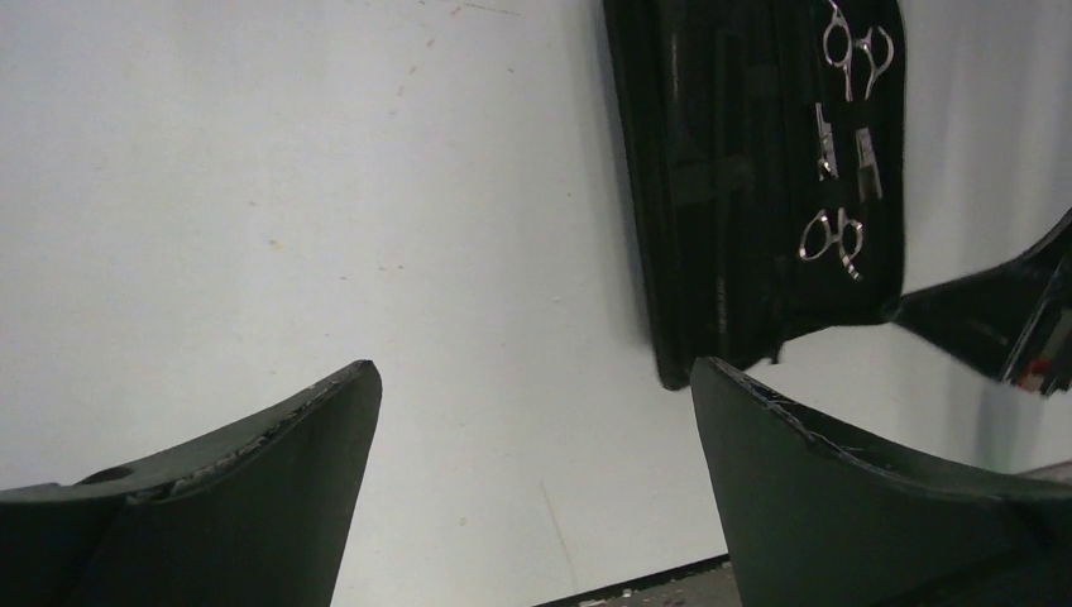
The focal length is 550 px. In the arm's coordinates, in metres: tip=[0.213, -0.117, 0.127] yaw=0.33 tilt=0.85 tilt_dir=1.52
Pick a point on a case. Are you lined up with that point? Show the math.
Case: at (761, 81)
Where the gripper would land, going straight down: (437, 320)
Offset right in the image: about 0.185 m
Offset up in the image: about 0.129 m
Image right, in the arm's axes = (cos(yaw), sin(yaw)) = (cos(0.33), sin(0.33)) = (0.946, 0.324)
Image up, in the arm's axes = (-sin(yaw), cos(yaw)) = (-0.324, 0.946)
Move = offset right * image right + offset up * image up = 0.185 * (0.946, 0.324) + 0.129 * (-0.324, 0.946) = (0.133, 0.182) m
Goal = tip + move = (0.213, -0.117) + (0.133, 0.182) = (0.346, 0.065) m
Distance to move = sqrt(0.133^2 + 0.182^2) = 0.225 m
Lined up (within 0.02 m)? 0.225 >= 0.02, so no
